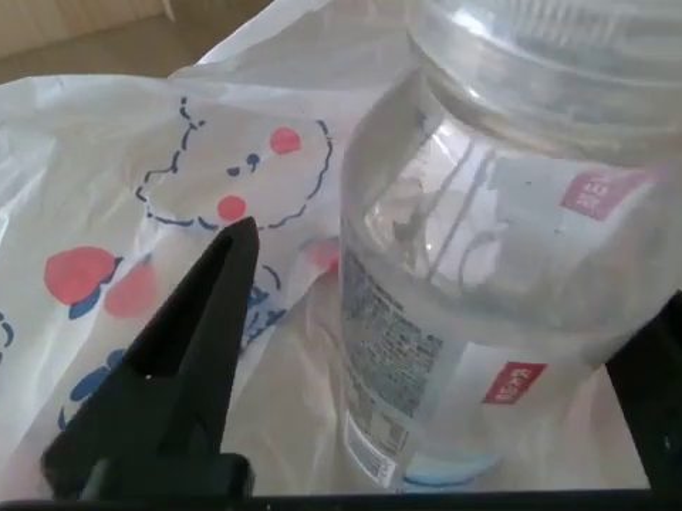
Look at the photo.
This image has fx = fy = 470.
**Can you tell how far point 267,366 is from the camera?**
0.22 metres

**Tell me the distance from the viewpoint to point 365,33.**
0.18 metres

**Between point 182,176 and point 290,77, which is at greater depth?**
point 182,176

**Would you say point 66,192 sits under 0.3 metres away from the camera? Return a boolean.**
true

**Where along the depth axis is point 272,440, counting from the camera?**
0.20 metres

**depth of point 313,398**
0.21 metres

